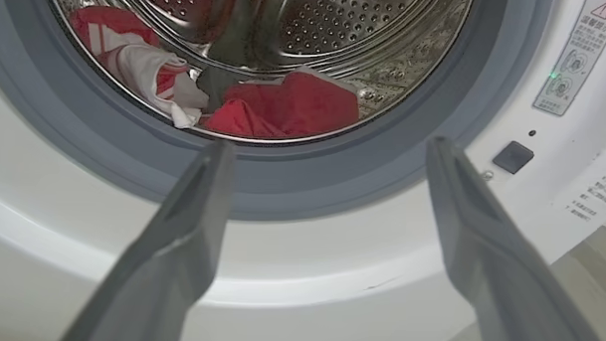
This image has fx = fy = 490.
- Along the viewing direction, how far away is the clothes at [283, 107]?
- I'd say 55.6 centimeters.
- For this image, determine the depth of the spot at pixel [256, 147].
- Around 43.4 centimeters.
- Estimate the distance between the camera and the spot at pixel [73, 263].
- About 39.1 centimeters.
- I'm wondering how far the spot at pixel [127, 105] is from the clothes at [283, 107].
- The distance is about 19.5 centimeters.
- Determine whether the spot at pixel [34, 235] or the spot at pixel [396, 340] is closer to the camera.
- Looks like the spot at pixel [34, 235].
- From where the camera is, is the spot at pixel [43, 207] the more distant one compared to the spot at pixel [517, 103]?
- yes
